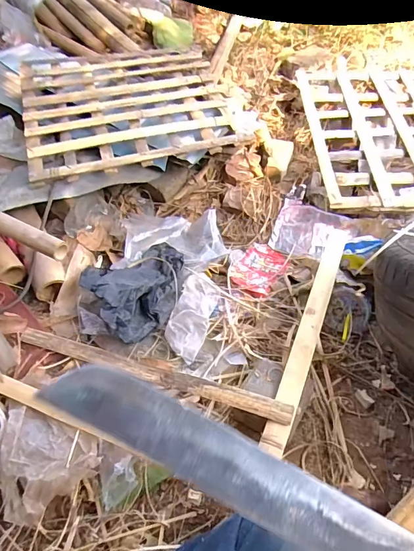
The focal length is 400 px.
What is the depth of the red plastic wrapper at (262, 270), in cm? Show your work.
Endpoints: (271, 248), (242, 290)
Real size ~ 11.4 cm
Size in pixels = sqrt((271 - 242)**2 + (290 - 248)**2) = 51 px
Depth = focal length * real size / size in pixels = 400 * 11.4 / 51 = 89.4 cm
